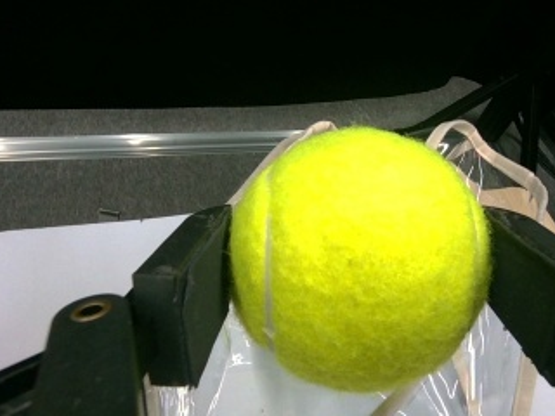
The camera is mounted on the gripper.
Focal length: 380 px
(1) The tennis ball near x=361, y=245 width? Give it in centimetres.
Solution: It measures about 6 cm.
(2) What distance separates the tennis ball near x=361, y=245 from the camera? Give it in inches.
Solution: Roughly 3 in from the viewpoint.
